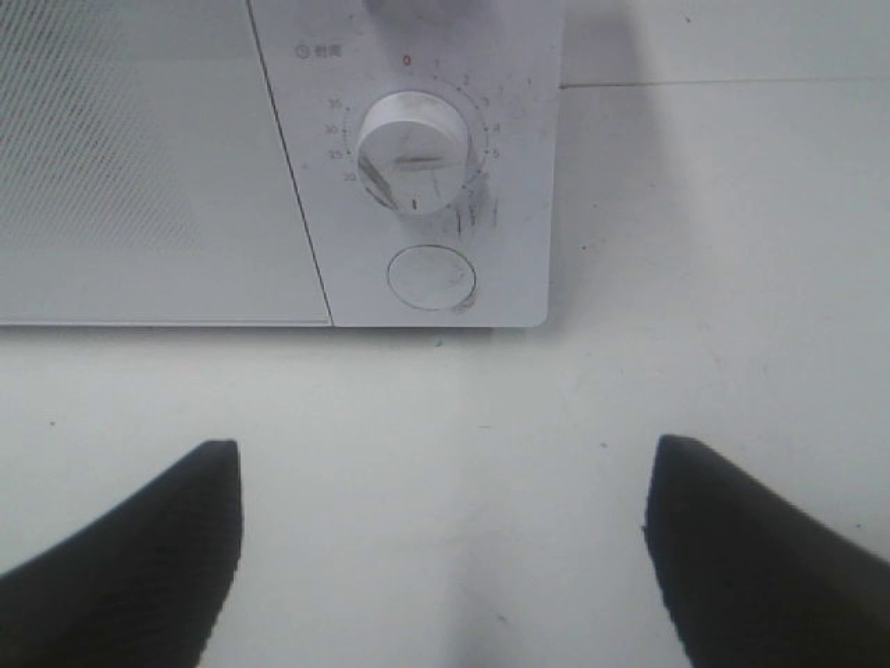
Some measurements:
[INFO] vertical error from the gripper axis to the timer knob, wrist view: Up: 40 mm.
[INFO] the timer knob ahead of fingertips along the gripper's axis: 120 mm.
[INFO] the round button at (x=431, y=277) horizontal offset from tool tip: Left: 2 mm.
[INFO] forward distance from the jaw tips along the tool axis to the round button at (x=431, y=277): 162 mm.
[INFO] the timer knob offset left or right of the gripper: Left: 8 mm.
